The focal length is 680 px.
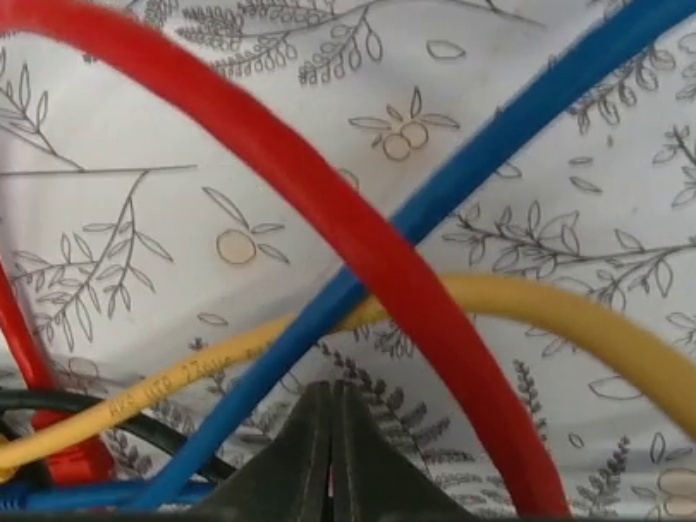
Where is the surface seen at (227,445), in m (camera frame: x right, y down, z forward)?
(-0.030, 0.045, 0.163)

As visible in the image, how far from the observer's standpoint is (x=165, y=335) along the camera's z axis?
15.5 centimetres

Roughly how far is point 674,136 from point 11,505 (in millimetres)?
173

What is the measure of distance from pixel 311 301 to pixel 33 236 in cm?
6.8

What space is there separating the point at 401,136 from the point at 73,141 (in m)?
0.069

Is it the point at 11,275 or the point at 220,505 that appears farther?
the point at 11,275

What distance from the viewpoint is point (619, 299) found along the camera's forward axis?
12.8 cm

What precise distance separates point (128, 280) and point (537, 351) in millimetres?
90

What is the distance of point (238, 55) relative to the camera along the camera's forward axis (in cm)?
12.7

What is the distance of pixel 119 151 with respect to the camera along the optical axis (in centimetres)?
13.9

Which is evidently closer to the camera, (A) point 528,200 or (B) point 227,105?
(B) point 227,105

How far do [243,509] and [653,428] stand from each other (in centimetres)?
9.5

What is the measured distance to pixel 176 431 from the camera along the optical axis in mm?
161

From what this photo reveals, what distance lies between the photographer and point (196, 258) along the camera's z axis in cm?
14.5

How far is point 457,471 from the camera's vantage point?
15.1cm

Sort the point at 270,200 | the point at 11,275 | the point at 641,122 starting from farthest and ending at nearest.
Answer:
1. the point at 11,275
2. the point at 270,200
3. the point at 641,122

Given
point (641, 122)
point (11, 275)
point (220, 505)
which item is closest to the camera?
point (220, 505)

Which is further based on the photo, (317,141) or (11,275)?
(11,275)

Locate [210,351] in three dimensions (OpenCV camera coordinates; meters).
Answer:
(-0.030, 0.020, 0.145)

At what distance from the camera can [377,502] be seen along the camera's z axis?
82 mm

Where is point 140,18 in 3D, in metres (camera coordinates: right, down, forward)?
(-0.039, -0.045, 0.128)

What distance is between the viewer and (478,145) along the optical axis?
0.118 metres

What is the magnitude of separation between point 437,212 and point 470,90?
0.071ft
